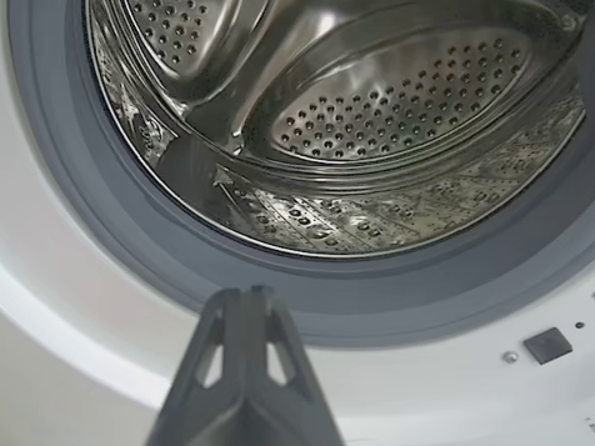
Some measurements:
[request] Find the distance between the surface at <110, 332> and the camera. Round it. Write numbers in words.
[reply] Forty-one centimetres.
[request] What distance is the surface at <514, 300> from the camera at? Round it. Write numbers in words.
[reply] Thirty-seven centimetres.
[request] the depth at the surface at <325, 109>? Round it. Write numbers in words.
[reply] Seventy-three centimetres.
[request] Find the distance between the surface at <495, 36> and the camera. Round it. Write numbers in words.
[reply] Sixty-eight centimetres.
